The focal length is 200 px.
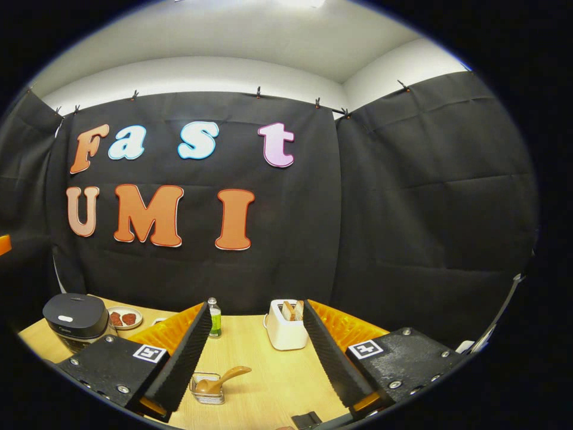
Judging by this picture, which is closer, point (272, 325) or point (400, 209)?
point (272, 325)

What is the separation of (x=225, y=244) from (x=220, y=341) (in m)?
0.489

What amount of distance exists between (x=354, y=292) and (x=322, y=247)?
0.326m

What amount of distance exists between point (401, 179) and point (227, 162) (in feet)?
2.707

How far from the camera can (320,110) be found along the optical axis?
106.0cm

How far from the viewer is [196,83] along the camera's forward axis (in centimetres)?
87.6

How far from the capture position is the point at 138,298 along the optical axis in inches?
26.10

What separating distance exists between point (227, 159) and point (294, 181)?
354 millimetres

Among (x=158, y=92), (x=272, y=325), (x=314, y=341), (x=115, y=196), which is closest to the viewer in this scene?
(x=314, y=341)

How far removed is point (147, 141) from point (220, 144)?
38.9 cm

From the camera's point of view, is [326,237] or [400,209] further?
[326,237]

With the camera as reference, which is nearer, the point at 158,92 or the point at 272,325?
the point at 272,325

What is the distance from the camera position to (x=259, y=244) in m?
0.887

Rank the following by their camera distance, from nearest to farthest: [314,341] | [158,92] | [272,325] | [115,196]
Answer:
[314,341], [272,325], [115,196], [158,92]

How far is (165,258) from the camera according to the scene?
73.1 cm

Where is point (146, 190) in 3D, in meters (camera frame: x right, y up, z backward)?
(-0.635, 0.137, -0.697)

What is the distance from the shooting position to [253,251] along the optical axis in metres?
0.876

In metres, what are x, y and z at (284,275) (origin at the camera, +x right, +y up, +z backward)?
(-0.003, -0.347, -0.924)

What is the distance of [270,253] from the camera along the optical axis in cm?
90.2

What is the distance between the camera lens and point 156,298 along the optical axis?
0.699 meters

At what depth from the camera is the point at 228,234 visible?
83.9cm

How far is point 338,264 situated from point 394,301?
0.402 meters

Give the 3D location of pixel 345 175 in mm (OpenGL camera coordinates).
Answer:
(348, 259, -1056)
